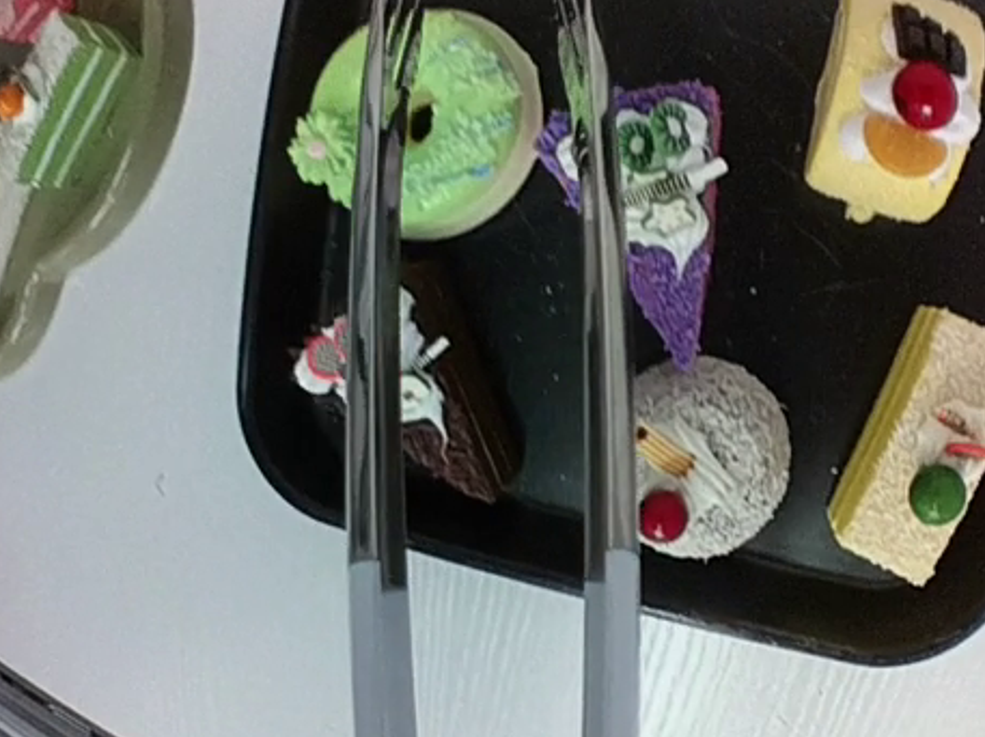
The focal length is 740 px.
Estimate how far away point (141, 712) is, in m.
0.324
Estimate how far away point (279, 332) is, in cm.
22.9
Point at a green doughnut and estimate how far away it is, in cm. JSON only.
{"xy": [447, 108], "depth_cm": 18.1}
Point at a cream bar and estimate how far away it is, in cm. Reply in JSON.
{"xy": [932, 440], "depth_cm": 15.7}
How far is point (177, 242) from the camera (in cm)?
25.5
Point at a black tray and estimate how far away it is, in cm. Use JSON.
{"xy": [970, 610], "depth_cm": 17.3}
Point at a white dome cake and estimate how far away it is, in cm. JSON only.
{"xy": [708, 451], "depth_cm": 17.9}
